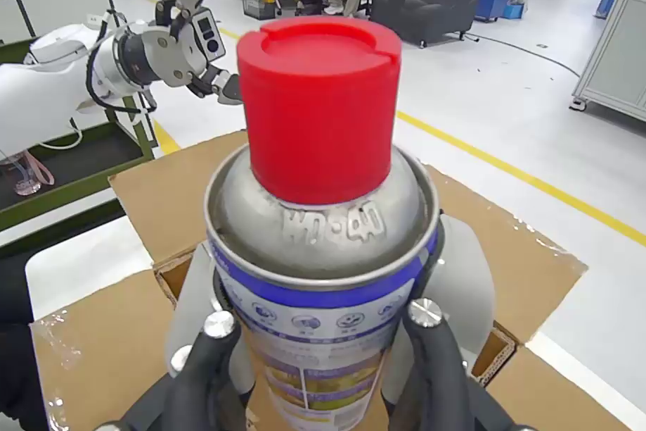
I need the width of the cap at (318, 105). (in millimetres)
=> 30 millimetres
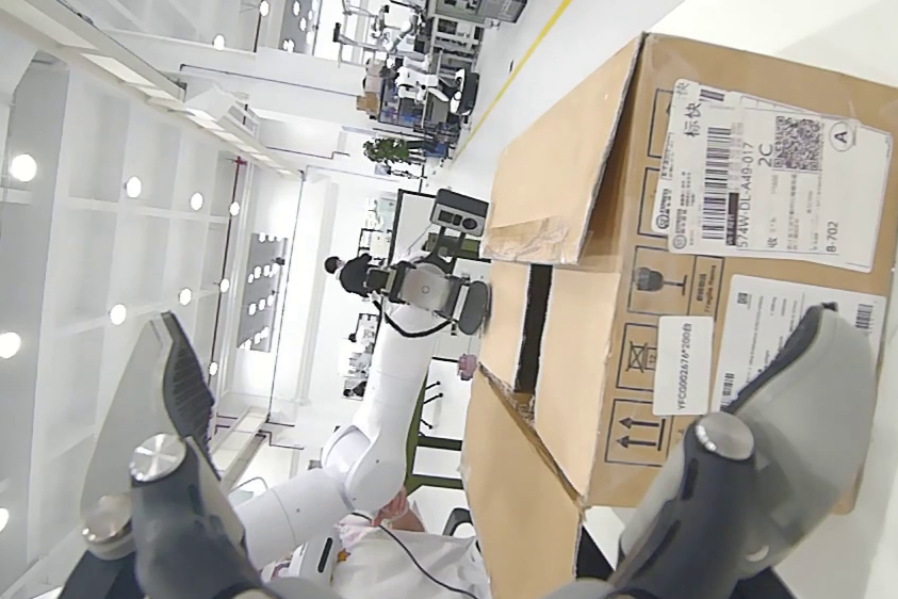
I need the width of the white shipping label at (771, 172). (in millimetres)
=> 79 millimetres
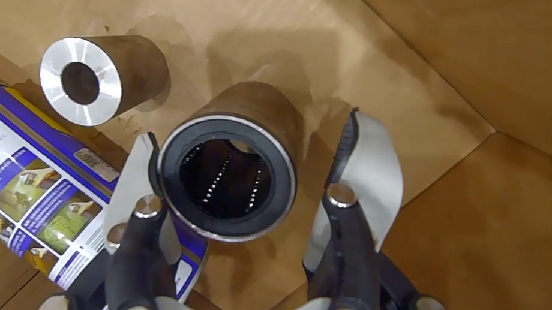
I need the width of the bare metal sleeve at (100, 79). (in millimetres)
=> 37 millimetres
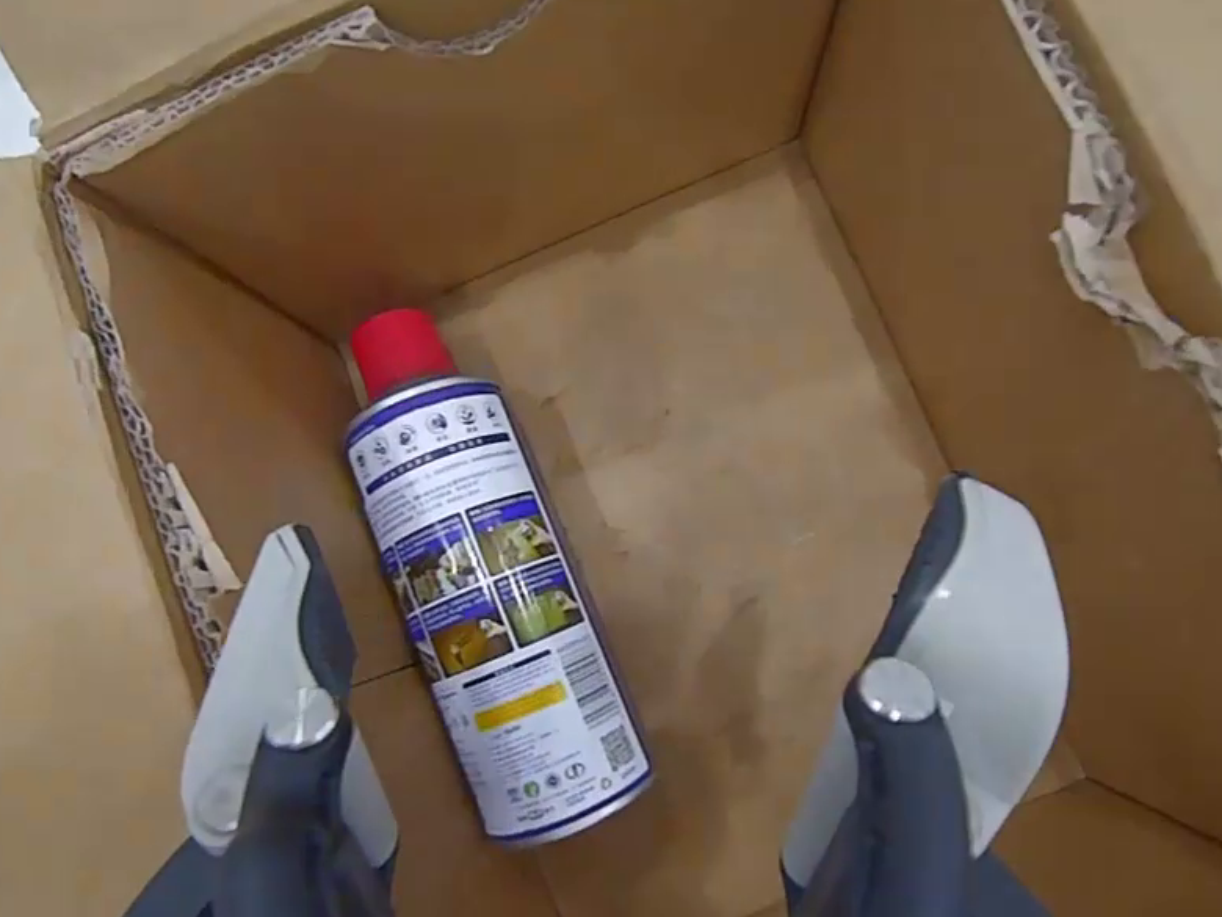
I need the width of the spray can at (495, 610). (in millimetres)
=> 60 millimetres
